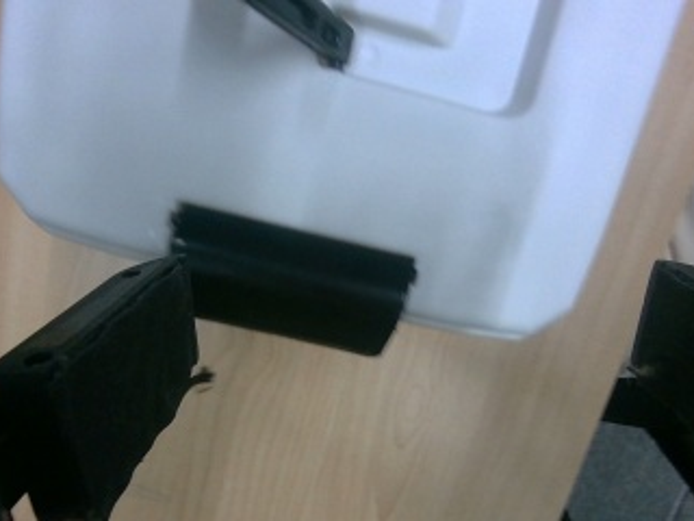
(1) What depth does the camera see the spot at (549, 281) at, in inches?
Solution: 5.4
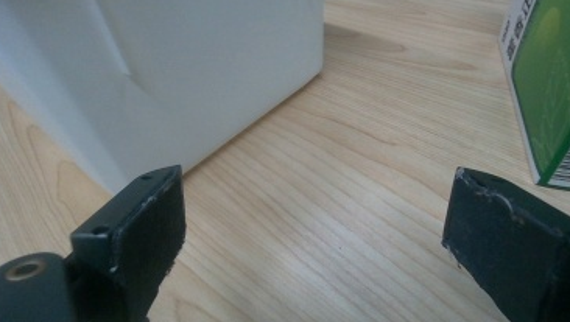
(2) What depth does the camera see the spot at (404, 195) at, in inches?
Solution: 6.2
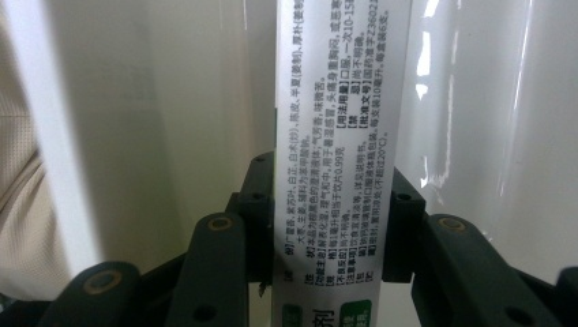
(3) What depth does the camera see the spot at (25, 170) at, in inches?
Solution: 9.5
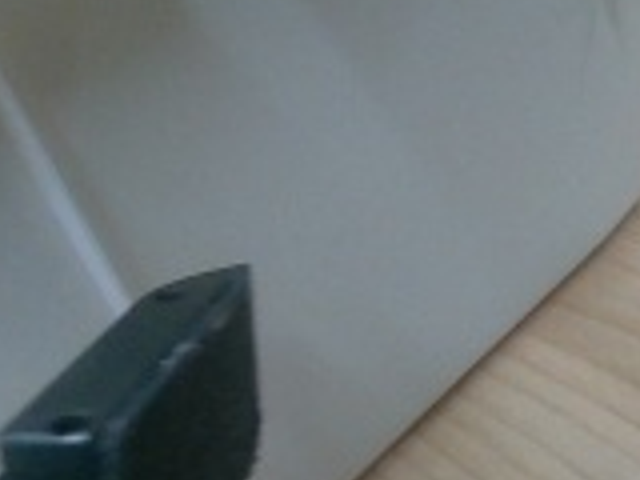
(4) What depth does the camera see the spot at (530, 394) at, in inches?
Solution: 7.0
